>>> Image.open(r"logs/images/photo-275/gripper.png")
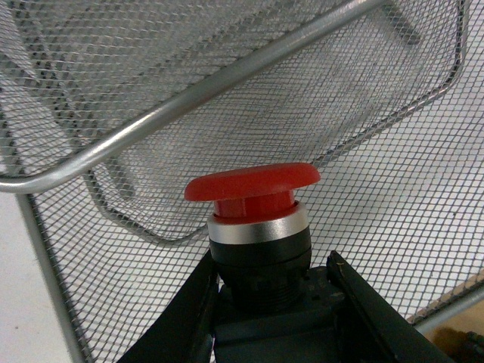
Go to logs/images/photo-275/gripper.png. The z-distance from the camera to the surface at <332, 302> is 7.7 centimeters.
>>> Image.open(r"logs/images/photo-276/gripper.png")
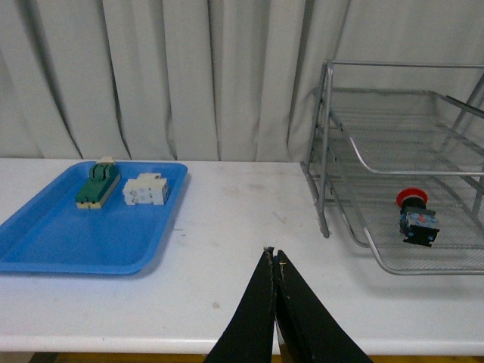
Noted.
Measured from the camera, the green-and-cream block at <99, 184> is 59.7 centimeters away.
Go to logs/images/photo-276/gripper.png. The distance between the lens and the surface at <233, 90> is 64.8 centimeters.
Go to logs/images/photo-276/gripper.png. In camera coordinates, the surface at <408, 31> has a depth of 58.0 centimeters.
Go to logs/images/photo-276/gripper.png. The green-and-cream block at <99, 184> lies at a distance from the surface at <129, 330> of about 32.8 centimeters.
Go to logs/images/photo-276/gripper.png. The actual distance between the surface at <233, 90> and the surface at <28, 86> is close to 43.8 centimeters.
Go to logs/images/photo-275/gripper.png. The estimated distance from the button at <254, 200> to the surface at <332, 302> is 3.3 centimeters.
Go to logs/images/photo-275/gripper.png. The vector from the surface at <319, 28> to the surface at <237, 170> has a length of 5.1 centimeters.
